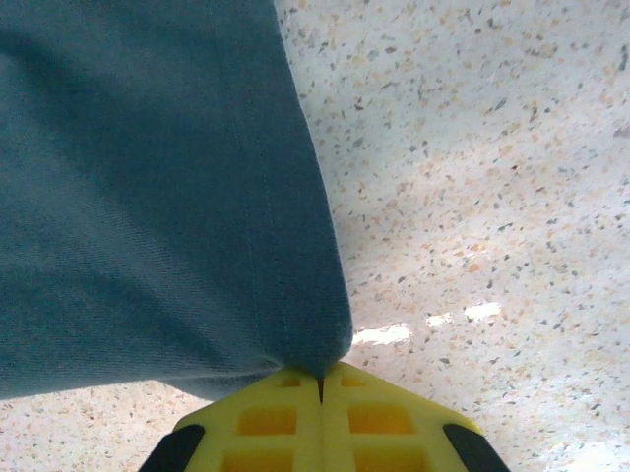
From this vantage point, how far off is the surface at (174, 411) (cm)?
19.0cm

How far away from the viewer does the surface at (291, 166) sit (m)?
0.139m

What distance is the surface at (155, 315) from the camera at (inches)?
6.1in

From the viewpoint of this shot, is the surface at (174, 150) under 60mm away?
no

